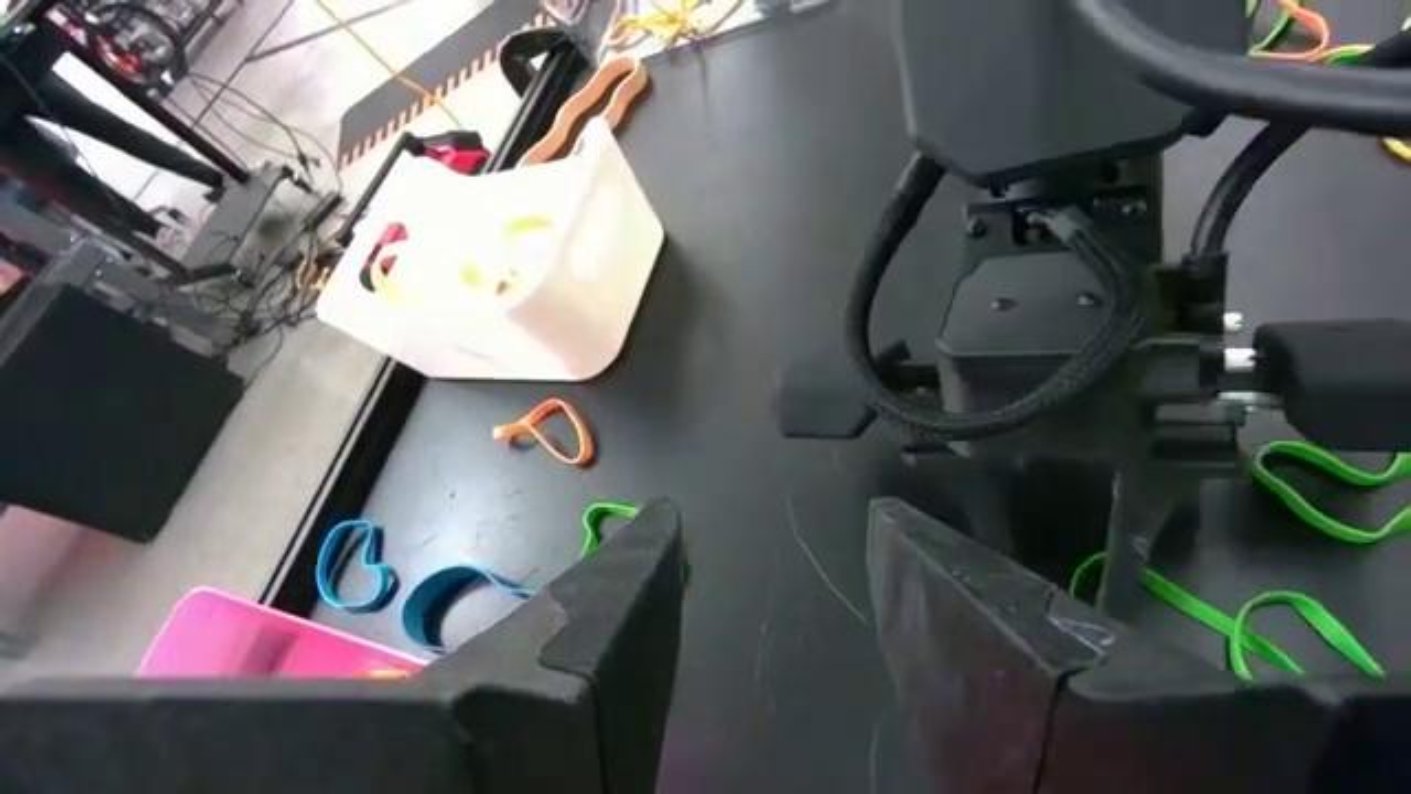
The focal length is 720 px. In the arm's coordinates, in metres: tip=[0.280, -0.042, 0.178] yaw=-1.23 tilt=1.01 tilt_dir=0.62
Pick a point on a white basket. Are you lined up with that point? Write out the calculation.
White basket: pixel (492, 329)
Spot straight below the gripper: (953, 732)
Gap right in the picture ≈ -0.195 m
Gap up in the picture ≈ 0.205 m
Picture right, in the arm's axes = (cos(yaw), sin(yaw)) = (cos(-1.23), sin(-1.23)) = (0.334, -0.942)
Picture up, in the arm's axes = (-sin(yaw), cos(yaw)) = (0.942, 0.334)
Move = gap right × picture right + gap up × picture up = -0.195 × (0.334, -0.942) + 0.205 × (0.942, 0.334) = (0.128, 0.252) m
New position = tip + move = (0.280, -0.042) + (0.128, 0.252) = (0.408, 0.210) m
Length of the move = √(0.128² + 0.252²) = 0.283 m
Lined up (within 0.02 m)? 0.283 ≥ 0.02, so no
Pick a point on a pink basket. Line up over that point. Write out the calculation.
Pink basket: pixel (228, 638)
Spot straight below the gripper: (953, 732)
Gap right in the picture ≈ -0.375 m
Gap up in the picture ≈ 0.069 m
Picture right, in the arm's axes = (cos(yaw), sin(yaw)) = (cos(-1.23), sin(-1.23)) = (0.334, -0.942)
Picture up, in the arm's axes = (-sin(yaw), cos(yaw)) = (0.942, 0.334)
Move = gap right × picture right + gap up × picture up = -0.375 × (0.334, -0.942) + 0.069 × (0.942, 0.334) = (-0.060, 0.376) m
New position = tip + move = (0.280, -0.042) + (-0.060, 0.376) = (0.220, 0.334) m
Length of the move = √((-0.060)² + 0.376²) = 0.381 m
Lined up before the move (within 0.02 m)? 0.381 ≥ 0.02, so no
